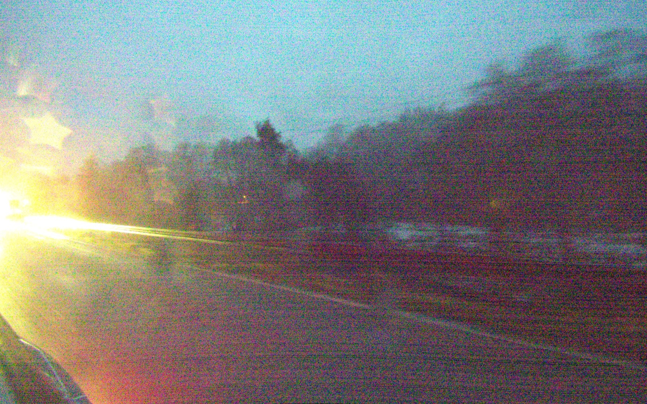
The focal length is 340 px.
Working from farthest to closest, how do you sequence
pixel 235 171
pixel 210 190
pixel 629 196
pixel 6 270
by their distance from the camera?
pixel 210 190
pixel 235 171
pixel 629 196
pixel 6 270

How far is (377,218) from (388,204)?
12.0ft

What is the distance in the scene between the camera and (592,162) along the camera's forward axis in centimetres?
2526

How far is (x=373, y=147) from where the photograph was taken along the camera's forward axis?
4325 cm

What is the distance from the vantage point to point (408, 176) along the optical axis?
4210 centimetres

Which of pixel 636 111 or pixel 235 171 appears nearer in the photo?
pixel 636 111

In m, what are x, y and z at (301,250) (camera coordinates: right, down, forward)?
(-2.52, 7.32, 50.57)

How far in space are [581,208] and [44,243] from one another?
2642cm

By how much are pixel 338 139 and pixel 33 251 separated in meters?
34.2

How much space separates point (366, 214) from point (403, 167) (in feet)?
32.0

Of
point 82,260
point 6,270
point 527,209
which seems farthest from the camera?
point 527,209

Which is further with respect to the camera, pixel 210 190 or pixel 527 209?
pixel 210 190

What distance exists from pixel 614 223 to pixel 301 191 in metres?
30.6

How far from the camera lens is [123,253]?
1134cm

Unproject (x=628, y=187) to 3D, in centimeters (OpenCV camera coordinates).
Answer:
(1978, -82, 2144)

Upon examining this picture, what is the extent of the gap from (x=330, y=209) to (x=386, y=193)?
18157 millimetres

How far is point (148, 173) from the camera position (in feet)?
250

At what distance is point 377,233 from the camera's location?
37.0 m

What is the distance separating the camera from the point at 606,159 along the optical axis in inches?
1069

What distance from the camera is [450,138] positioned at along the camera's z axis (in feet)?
98.1

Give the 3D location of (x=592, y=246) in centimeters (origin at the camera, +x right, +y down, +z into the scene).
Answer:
(2020, 325, 2474)

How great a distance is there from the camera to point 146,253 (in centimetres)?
1090
